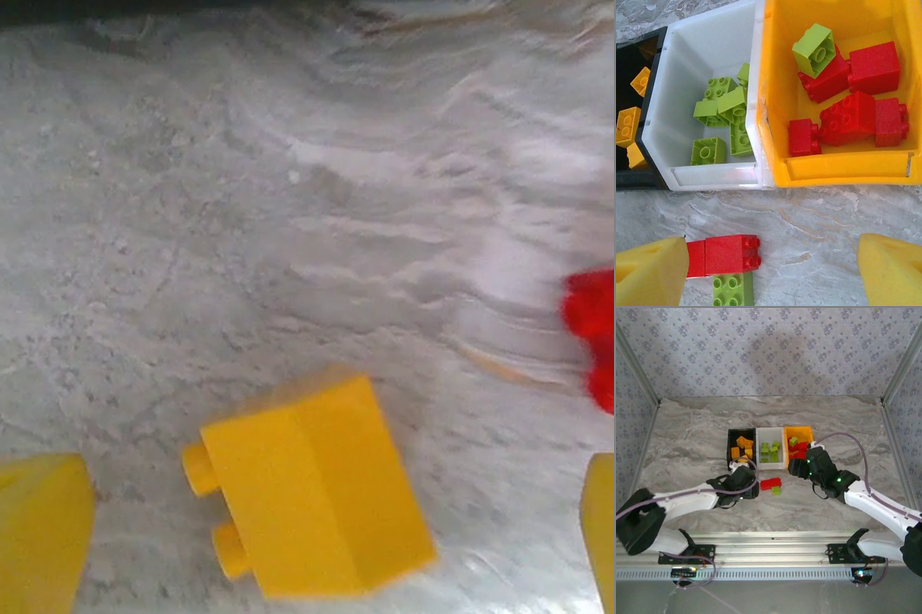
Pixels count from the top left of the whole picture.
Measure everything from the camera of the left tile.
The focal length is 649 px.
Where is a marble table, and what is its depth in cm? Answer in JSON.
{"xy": [205, 181], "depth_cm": 13.3}
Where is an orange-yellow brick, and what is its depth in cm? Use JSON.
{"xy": [311, 486], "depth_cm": 10.2}
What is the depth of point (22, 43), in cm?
13.1
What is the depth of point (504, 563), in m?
0.13
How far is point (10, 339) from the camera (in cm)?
12.5
